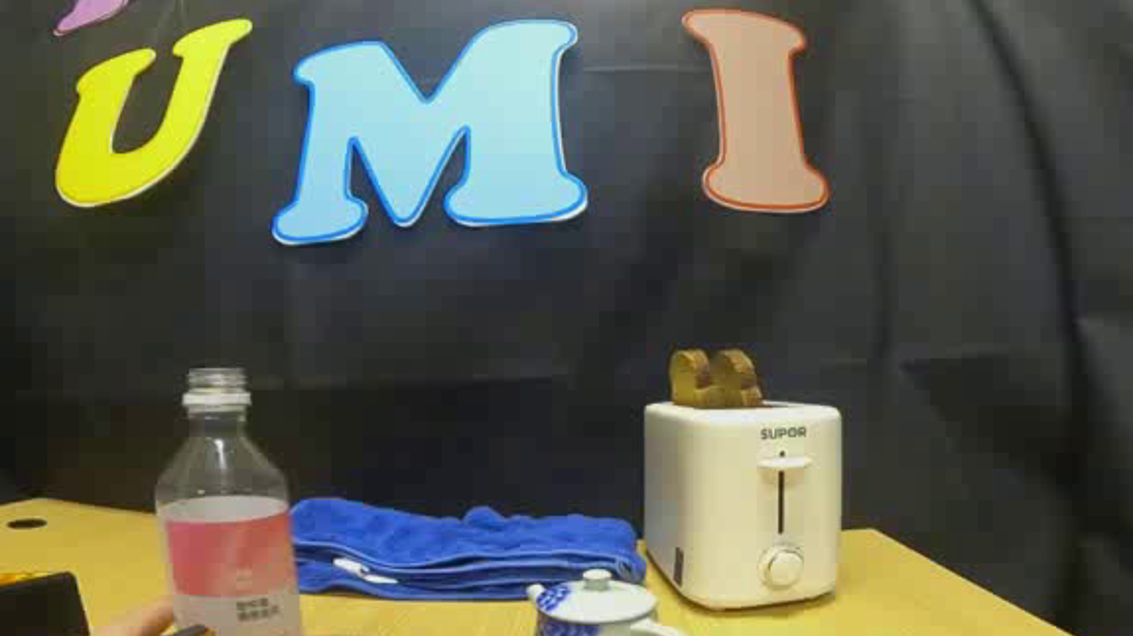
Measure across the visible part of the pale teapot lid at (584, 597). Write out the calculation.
Actual size: about 6.2 cm
Edge pixels: (533, 597), (655, 597)
Size in pixels = 655 - 533 = 122 px
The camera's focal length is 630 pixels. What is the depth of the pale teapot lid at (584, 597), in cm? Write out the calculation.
Distance from the camera = focal length * actual size / size in pixels = 630 * 6.2 / 122 = 32.0 cm
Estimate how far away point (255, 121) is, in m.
0.635
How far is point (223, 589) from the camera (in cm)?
22.1
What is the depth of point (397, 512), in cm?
62.6
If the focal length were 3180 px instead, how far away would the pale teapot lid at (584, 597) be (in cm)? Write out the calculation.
Distance from the camera = focal length * actual size / size in pixels = 3180 * 6.2 / 122 = 161.6 cm
